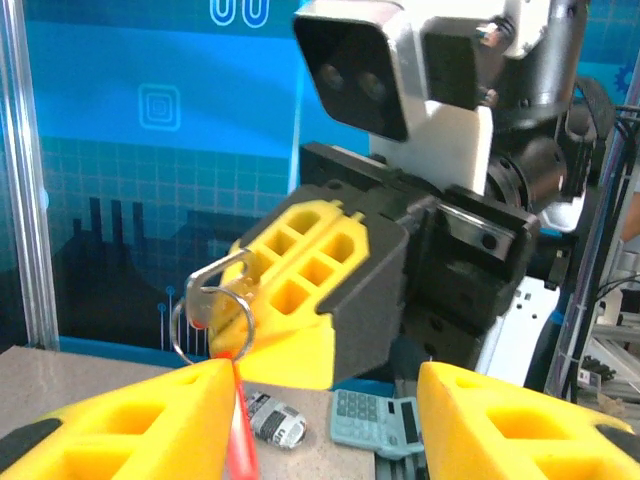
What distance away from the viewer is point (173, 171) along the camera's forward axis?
0.70 metres

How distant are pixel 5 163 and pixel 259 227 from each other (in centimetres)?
77.1

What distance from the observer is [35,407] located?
0.60 m

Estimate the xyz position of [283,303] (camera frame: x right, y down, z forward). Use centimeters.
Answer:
(-1.2, 2.1, 12.6)

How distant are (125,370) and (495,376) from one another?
0.63 m

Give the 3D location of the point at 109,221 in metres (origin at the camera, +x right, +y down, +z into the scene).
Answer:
(-0.404, -0.034, 0.742)

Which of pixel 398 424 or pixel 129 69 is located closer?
pixel 398 424

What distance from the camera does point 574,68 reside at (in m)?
0.17

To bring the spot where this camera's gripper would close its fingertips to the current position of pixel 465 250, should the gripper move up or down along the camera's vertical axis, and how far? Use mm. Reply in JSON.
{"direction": "up", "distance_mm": 30}

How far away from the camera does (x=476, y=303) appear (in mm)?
140

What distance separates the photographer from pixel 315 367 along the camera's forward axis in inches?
4.75

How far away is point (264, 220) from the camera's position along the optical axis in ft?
0.48

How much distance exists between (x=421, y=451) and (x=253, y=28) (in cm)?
70.4

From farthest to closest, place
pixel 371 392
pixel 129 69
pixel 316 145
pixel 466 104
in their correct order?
pixel 371 392
pixel 129 69
pixel 316 145
pixel 466 104

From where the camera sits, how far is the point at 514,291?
140mm

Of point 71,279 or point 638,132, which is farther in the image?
point 71,279

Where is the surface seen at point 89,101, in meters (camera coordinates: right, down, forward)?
(-0.409, -0.245, 0.683)

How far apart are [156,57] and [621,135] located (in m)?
0.75

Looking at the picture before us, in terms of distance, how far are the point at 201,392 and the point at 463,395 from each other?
0.05 m

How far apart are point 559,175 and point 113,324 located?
0.84m

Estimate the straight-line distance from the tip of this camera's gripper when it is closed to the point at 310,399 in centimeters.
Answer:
63.4

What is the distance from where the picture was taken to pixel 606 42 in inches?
22.75

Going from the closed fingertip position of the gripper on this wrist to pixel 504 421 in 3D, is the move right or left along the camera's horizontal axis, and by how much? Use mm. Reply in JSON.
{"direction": "right", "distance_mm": 33}

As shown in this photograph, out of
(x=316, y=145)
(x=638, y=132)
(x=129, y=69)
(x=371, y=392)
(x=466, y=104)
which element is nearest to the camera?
(x=466, y=104)

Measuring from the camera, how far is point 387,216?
132 mm

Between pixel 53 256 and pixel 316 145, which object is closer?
pixel 316 145

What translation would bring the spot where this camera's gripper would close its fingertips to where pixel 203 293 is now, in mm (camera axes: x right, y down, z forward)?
(-34, -19, 18)
